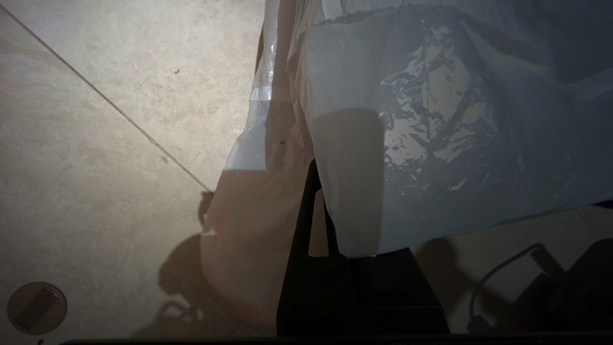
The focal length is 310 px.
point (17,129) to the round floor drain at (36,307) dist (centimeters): 19.2
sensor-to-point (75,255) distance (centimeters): 34.3
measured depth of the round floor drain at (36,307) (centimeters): 33.4
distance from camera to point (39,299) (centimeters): 33.4
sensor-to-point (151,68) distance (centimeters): 35.1
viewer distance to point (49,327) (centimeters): 33.7
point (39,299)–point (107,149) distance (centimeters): 17.3
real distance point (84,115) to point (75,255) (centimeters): 15.3
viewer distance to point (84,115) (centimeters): 34.4
